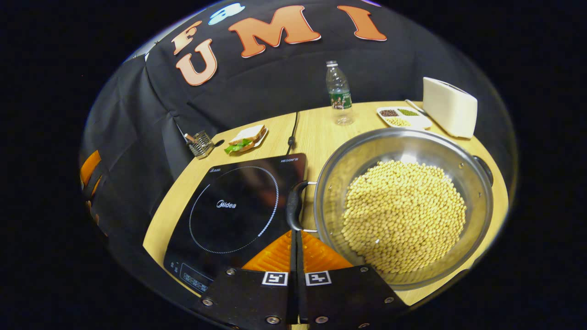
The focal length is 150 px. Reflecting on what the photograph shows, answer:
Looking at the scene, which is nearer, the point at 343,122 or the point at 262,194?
the point at 262,194

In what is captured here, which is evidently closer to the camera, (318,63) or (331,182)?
(331,182)

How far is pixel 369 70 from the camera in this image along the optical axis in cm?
43.4

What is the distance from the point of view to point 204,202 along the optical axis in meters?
0.24

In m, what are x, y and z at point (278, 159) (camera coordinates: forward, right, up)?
(0.281, -0.031, 0.018)

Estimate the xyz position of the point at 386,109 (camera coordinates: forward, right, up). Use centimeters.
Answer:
(39.4, 31.4, 22.6)

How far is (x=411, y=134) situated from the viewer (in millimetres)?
196

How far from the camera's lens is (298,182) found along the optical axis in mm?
225

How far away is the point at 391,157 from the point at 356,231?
165 mm

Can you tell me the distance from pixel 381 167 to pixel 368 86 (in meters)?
0.52

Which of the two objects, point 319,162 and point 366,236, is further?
point 319,162

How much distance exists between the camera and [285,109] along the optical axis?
26.20 inches

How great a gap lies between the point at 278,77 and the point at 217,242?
2.246 feet

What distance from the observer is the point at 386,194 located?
7.59 inches

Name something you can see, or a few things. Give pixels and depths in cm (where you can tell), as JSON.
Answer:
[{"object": "white toaster", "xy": [449, 106]}, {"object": "steel pot", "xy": [403, 206], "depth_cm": 16.6}, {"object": "small glass holder", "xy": [200, 144]}, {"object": "divided dish", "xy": [402, 117], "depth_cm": 32.9}, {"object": "water bottle", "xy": [338, 91]}, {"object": "sandwich", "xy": [247, 137], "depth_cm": 42.3}]

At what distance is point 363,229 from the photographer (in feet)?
0.55

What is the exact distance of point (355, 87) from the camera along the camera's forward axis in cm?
51.7

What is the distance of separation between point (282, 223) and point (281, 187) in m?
0.07
